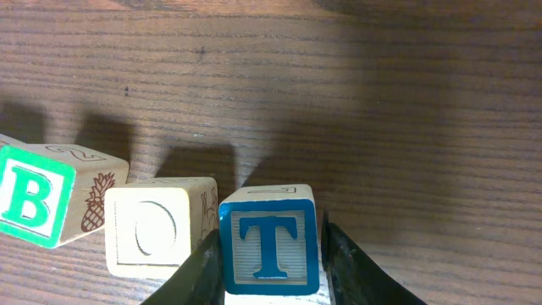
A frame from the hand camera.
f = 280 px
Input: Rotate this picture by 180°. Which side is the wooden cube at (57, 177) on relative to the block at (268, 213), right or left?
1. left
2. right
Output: 2. right
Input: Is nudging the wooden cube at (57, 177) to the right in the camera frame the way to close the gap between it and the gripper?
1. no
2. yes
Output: 2. yes
